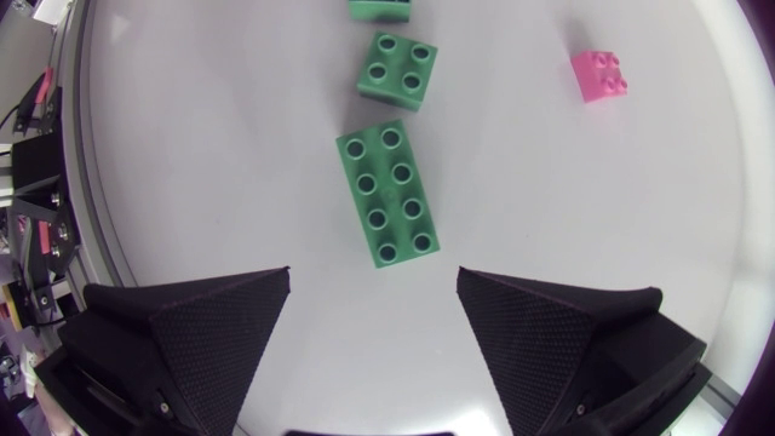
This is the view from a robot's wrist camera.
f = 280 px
[request] In image pixel coordinates, with x growing rightward, does the small pink brick at pixel <596, 80> have a smaller x value than the square green brick at pixel <391, 11>?
[reply] no
[request] Suppose I flip the picture like a mirror. Where does the small pink brick at pixel <596, 80> land relative to the square green brick at pixel <391, 11>: right or left?
[reply] left
[request] In a top-to-bottom list of what's in the photo, would the small pink brick at pixel <596, 80> be placed ahead of the square green brick at pixel <391, 11>?
[reply] no
